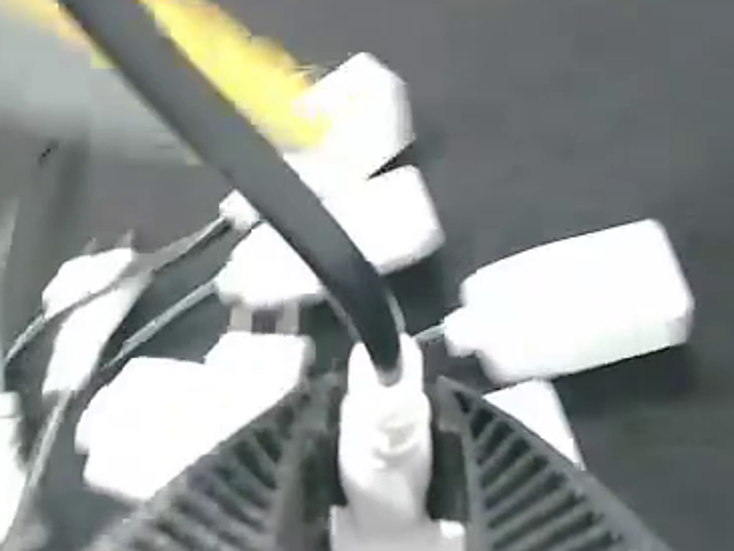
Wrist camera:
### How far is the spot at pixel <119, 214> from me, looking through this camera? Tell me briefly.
Close to 28.3 cm.

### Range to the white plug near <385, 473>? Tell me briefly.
It's about 12.0 cm away.

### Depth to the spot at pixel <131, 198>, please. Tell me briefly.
Estimated at 28.6 cm.

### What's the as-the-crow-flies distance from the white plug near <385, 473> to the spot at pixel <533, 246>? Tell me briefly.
I'd say 13.8 cm.

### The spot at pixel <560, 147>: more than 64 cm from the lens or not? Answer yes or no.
No

